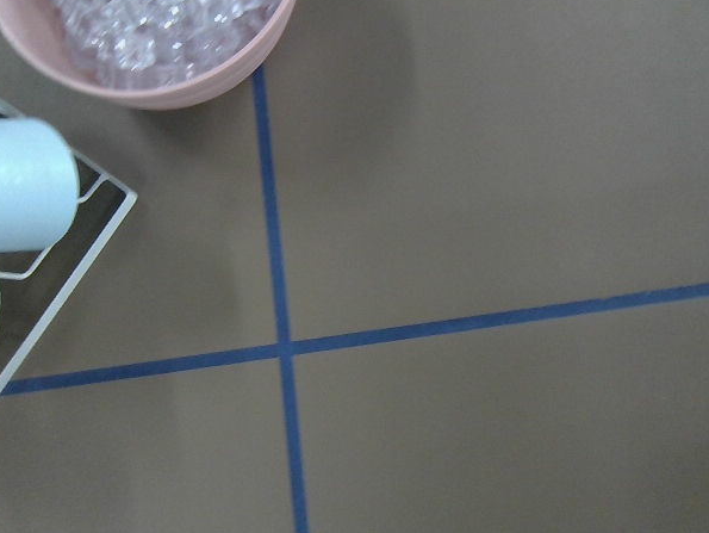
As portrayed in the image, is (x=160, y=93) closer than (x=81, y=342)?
Yes

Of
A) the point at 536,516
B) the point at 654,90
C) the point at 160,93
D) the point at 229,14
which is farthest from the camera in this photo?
the point at 654,90

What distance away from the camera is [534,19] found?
423 mm

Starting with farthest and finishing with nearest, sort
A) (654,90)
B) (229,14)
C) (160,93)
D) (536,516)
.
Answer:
(654,90) > (536,516) > (229,14) > (160,93)

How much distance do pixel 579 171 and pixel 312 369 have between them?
24.5cm

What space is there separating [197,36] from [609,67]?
30.2 centimetres

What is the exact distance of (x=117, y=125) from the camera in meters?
0.415

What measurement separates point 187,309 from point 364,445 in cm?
16.1

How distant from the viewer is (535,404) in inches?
15.72

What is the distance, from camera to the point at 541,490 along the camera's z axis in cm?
39.4

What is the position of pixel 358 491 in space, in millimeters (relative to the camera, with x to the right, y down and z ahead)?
(2, 159, 394)

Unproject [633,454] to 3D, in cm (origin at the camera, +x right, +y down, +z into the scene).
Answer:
(19.8, 13.4, 39.7)

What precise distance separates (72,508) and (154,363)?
0.117 m

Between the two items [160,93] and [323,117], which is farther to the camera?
[323,117]

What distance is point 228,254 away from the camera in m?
0.407

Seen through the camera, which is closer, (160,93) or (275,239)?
(160,93)

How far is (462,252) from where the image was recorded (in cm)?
40.8

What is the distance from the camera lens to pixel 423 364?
1.317 ft

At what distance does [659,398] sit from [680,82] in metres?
0.236

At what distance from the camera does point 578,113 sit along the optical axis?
41.7 centimetres

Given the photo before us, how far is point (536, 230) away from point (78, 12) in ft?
1.134

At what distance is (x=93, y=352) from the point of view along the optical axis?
401 millimetres

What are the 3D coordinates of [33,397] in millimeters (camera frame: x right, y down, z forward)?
(-232, 95, 398)
